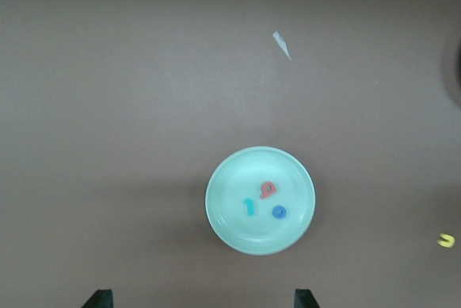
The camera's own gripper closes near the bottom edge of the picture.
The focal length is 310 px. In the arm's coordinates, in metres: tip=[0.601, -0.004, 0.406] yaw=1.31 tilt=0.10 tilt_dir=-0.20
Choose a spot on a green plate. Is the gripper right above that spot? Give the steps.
Green plate: at (259, 191)
Spot straight below the gripper: (216, 173)
Gap right in the image ≈ 0.078 m
Gap up in the image ≈ -0.040 m
Image right, in the arm's axes = (cos(yaw), sin(yaw)) = (cos(1.31), sin(1.31)) = (0.258, 0.966)
Image up, in the arm's axes = (-sin(yaw), cos(yaw)) = (-0.966, 0.258)
Move = gap right · image right + gap up · image up = 0.078 · (0.258, 0.966) + (-0.040) · (-0.966, 0.258) = (0.059, 0.065) m
Goal = tip + move = (0.601, -0.004) + (0.059, 0.065) = (0.660, 0.061) m
Distance to move = √(0.059² + 0.065²) = 0.088 m
Lined up (within 0.02 m)? 0.088 ≥ 0.02, so no
